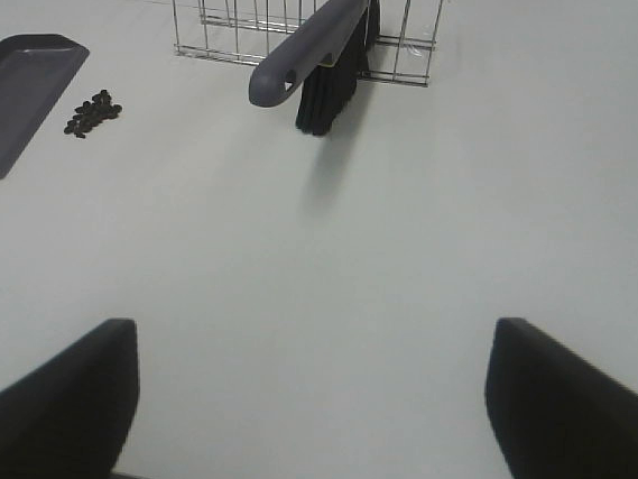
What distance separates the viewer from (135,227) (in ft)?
1.563

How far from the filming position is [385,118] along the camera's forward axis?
585 millimetres

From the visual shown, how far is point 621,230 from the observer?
491mm

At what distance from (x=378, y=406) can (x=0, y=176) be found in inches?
15.45

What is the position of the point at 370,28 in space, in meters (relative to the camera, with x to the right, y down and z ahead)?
(0.060, -0.246, 0.645)

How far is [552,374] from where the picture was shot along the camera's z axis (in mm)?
94

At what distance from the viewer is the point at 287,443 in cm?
36.5

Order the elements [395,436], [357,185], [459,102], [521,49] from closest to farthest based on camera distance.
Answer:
1. [395,436]
2. [357,185]
3. [459,102]
4. [521,49]

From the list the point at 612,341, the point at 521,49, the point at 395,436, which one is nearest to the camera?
the point at 395,436

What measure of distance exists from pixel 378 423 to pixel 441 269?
0.140 metres

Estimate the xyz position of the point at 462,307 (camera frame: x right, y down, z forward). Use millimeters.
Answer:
(110, 52, 434)

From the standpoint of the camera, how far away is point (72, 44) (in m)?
0.656

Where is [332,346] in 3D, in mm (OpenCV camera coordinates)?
(10, 77, 410)

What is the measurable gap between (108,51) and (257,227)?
334 millimetres

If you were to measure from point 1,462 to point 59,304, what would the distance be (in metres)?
0.390

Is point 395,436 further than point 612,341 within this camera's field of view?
No

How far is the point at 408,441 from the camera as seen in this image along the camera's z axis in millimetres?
368

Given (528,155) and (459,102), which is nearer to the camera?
(528,155)

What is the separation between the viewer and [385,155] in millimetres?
547

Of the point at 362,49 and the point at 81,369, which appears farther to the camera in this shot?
the point at 362,49

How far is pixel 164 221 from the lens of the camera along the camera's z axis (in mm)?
482

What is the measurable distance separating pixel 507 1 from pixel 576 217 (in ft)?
1.315
